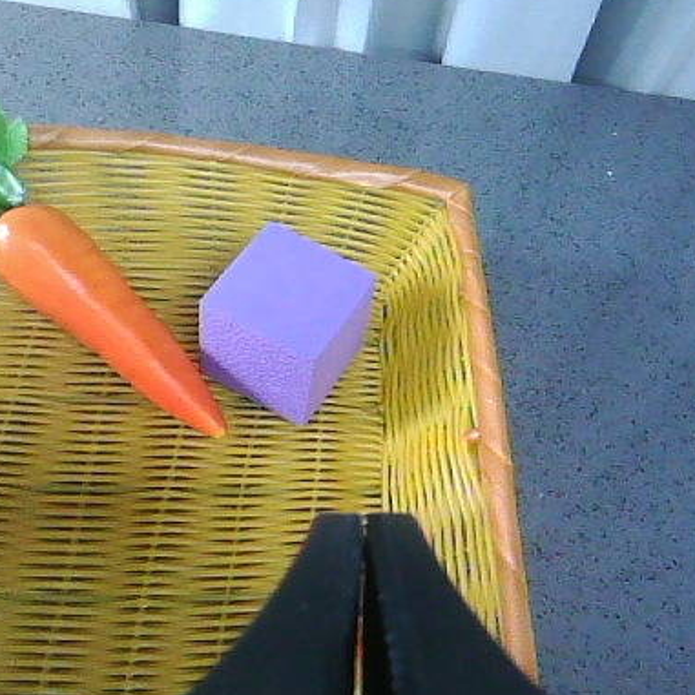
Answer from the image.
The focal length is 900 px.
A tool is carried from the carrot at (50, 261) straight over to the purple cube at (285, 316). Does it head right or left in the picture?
right
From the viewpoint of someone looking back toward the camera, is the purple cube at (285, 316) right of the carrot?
no
